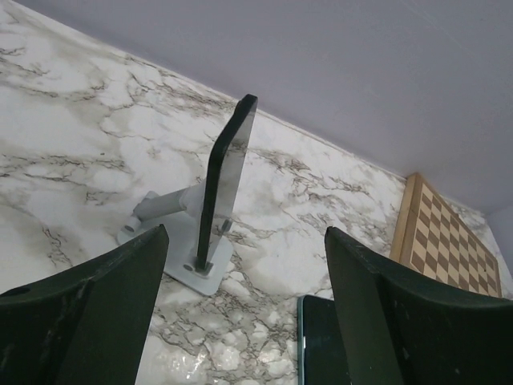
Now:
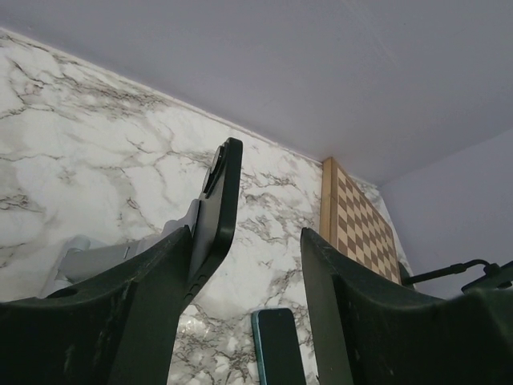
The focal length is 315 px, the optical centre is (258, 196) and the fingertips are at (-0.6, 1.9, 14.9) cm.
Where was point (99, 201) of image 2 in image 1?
[174, 174]
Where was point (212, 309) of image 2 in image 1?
[258, 281]
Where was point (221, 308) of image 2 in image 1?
[267, 283]
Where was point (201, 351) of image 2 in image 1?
[241, 313]
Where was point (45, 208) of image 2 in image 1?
[134, 172]
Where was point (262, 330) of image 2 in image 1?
[305, 314]
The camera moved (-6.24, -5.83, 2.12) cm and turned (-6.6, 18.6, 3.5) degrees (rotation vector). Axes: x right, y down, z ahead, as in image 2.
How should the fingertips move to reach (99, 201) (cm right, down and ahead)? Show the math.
In image 1: (174, 174)
Lens distortion: small
With the camera's turn undone = (174, 174) rotated by (6.6, -18.6, -3.5) degrees = (44, 140)
Parallax in y = 140 - 201 = -61 px
Pixels from centre = 140 - 196 = -56 px
Depth = (focal length × move down - pixels from centre × move ahead) / parallax = (315 × (-5.83) - (-56) × 2.12) / (-61) = (-1836.45 - (-118.72)) / (-61) = -1717.73 / (-61) = 28.2 cm
Right of the camera ≈ -14.4 cm
Down from the camera ≈ 0.5 cm
From the fingertips = (right, down, depth) - fingertips = (-14.4, 0.5, 28.2) - (-0.6, 1.9, 14.9) = (-13.8, -1.4, 13.3) cm
Between the fingers? no
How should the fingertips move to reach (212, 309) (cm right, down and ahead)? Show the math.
In image 1: (258, 281)
Lens distortion: small
With the camera's turn undone = (258, 281) rotated by (6.6, -18.6, -3.5) degrees = (158, 249)
Parallax in y = 249 - 309 = -60 px
Pixels from centre = 249 - 196 = 53 px
Depth = (focal length × move down - pixels from centre × move ahead) / parallax = (315 × (-5.83) - 53 × 2.12) / (-60) = (-1836.45 - 112.36) / (-60) = -1948.81 / (-60) = 32.5 cm
Right of the camera = (x - centre x) × depth / focal length = (212 - 258) × 32.5 / 315 = -4.7 cm
Down from the camera = (y - centre y) × depth / focal length = (309 - 196) × 32.5 / 315 = 11.7 cm
From the fingertips = (right, down, depth) - fingertips = (-4.7, 11.7, 32.5) - (-0.6, 1.9, 14.9) = (-4.1, 9.8, 17.6) cm
Between the fingers? no
